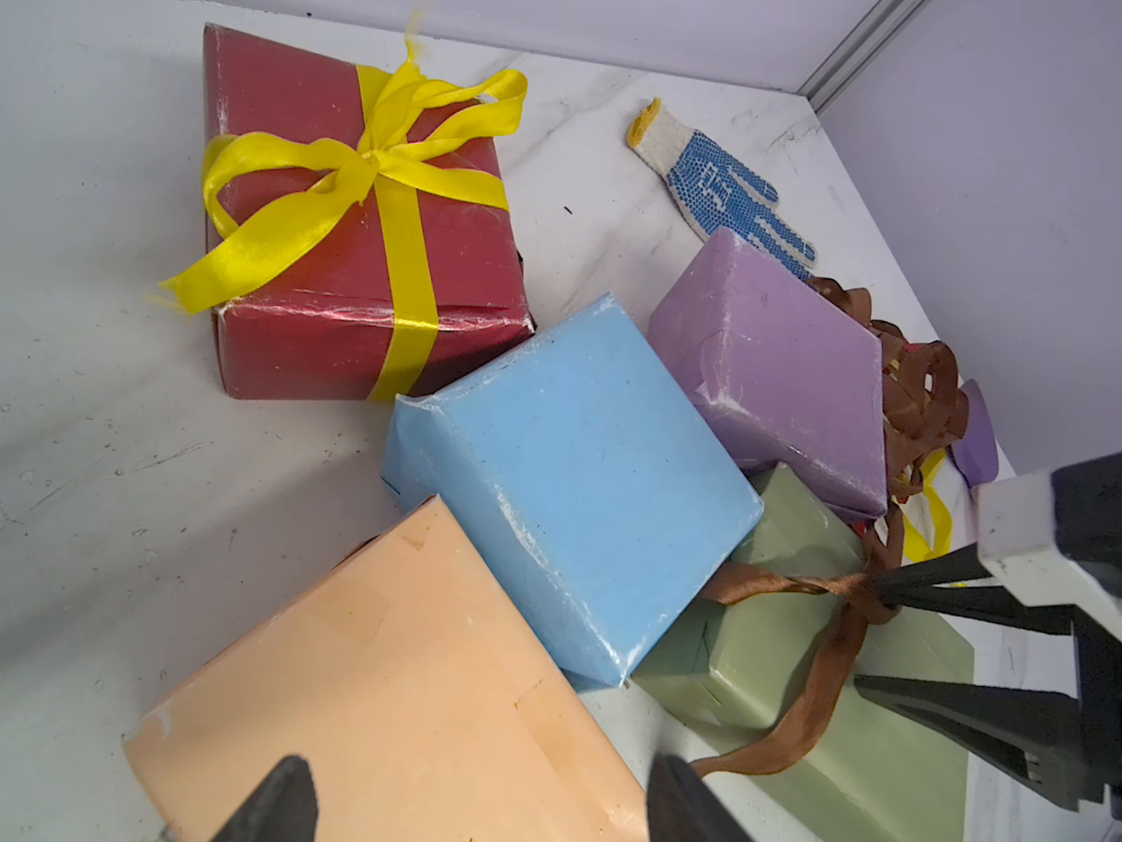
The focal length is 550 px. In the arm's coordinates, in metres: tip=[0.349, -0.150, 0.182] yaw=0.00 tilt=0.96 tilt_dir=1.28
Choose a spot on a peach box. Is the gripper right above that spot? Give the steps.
Peach box: at (398, 713)
Where the gripper would land: (377, 769)
Error right in the image: about 0.006 m
Error up in the image: about 0.016 m
Image right, in the arm's axes = (cos(yaw), sin(yaw)) = (cos(0.00), sin(0.00)) = (1.000, 0.000)
Image up, in the arm's axes = (-sin(yaw), cos(yaw)) = (0.000, 1.000)
Move = error right * image right + error up * image up = 0.006 * (1.000, 0.000) + 0.016 * (0.000, 1.000) = (0.006, 0.016) m
New position = tip + move = (0.349, -0.150) + (0.006, 0.016) = (0.355, -0.134) m
Distance to move = sqrt(0.006^2 + 0.016^2) = 0.017 m
Lined up (within 0.02 m)? 0.017 < 0.02, so yes
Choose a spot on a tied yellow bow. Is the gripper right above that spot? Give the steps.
Tied yellow bow: at (365, 168)
Where the gripper would land: (377, 769)
Error right in the image: about -0.029 m
Error up in the image: about 0.211 m
Image right, in the arm's axes = (cos(yaw), sin(yaw)) = (cos(0.00), sin(0.00)) = (1.000, 0.000)
Image up, in the arm's axes = (-sin(yaw), cos(yaw)) = (0.000, 1.000)
Move = error right * image right + error up * image up = -0.029 * (1.000, 0.000) + 0.211 * (0.000, 1.000) = (-0.029, 0.211) m
New position = tip + move = (0.349, -0.150) + (-0.029, 0.211) = (0.320, 0.061) m
Distance to move = sqrt((-0.029)^2 + 0.211^2) = 0.213 m
Lined up (within 0.02 m)? 0.213 >= 0.02, so no
